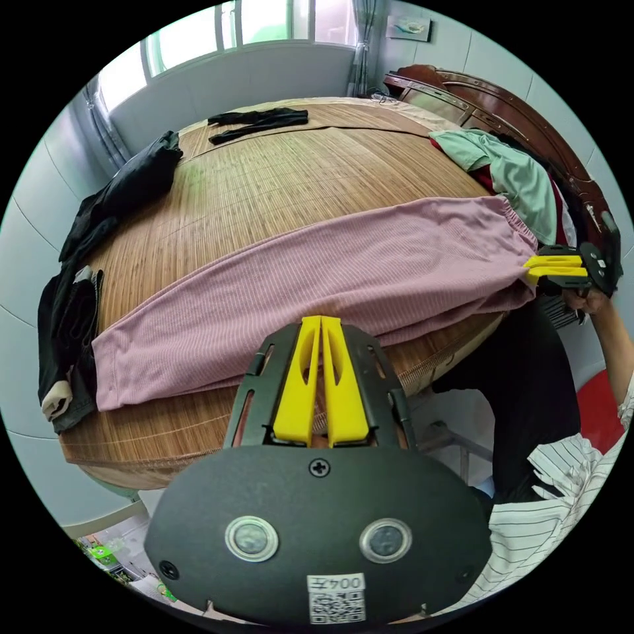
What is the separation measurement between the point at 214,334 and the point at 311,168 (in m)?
0.437

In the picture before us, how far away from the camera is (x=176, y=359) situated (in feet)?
0.638

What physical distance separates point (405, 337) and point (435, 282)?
0.322 feet

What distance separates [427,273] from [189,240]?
1.419 feet

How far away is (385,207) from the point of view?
0.295 m

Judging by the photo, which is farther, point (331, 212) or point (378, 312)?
point (331, 212)

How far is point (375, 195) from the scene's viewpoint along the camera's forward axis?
338 mm

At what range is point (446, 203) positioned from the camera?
1.024 feet

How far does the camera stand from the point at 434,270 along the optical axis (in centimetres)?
25.1

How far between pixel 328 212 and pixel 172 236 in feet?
1.093

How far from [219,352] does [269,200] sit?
0.306 metres

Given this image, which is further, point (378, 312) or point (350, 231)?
point (350, 231)

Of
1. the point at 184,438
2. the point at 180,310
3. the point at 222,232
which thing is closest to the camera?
the point at 184,438

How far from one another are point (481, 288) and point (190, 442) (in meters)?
0.497

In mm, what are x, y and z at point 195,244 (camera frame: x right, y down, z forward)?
(-236, -150, 290)

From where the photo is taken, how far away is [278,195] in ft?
1.073

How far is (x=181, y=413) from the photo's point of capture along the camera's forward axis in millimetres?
200

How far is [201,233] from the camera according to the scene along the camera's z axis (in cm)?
29.8

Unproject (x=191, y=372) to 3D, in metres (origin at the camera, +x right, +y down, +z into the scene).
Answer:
(-0.157, 0.060, 0.193)

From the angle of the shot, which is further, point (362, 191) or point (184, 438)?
point (362, 191)

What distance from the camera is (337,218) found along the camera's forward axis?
0.279 meters

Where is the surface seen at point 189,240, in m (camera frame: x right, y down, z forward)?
(-0.254, -0.162, 0.293)

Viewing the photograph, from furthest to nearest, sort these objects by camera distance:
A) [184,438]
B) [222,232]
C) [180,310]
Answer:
1. [222,232]
2. [180,310]
3. [184,438]
